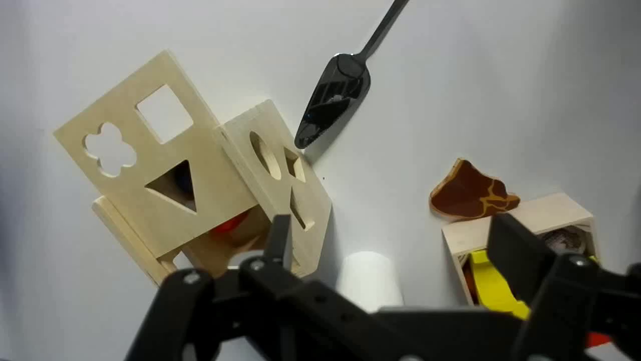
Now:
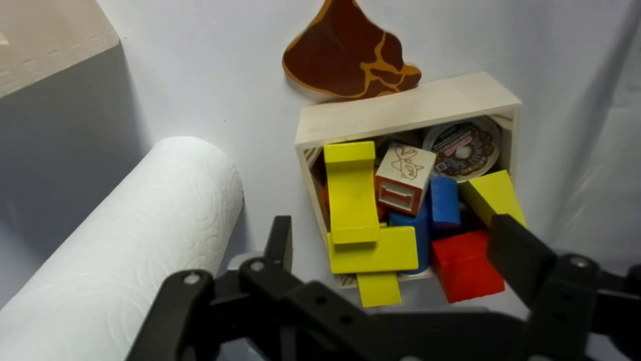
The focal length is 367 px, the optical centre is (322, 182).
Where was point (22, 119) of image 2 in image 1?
hidden
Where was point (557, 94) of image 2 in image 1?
[617, 199]
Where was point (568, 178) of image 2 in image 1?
out of view
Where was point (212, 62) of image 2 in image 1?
[384, 206]
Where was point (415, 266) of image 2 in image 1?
hidden
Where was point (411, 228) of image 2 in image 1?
hidden
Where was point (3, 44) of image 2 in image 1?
[312, 223]
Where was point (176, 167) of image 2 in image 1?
[370, 273]
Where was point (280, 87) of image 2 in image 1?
[426, 216]
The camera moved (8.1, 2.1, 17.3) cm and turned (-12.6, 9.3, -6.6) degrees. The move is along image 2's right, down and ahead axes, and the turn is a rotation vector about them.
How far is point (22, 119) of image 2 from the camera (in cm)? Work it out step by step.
Same point in image 1: hidden, so can't triangulate
Depth ≈ 28.5 cm
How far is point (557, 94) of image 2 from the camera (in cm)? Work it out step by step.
Same point in image 1: (617, 199)
Lens distortion: small
Without the rotation = (617, 199) rotated by (12.6, -9.3, 6.6) degrees = (532, 148)
Disparity in y = 148 - 94 = 54 px
Pixels from centre = 148 - 182 = -34 px
Depth = (focal length * move down - pixels from centre * move ahead) / disparity = (367 * 2.1 - (-34) * 17.3) / 54 = (770.7 - (-588.2)) / 54 = 1358.9 / 54 = 25.2 cm
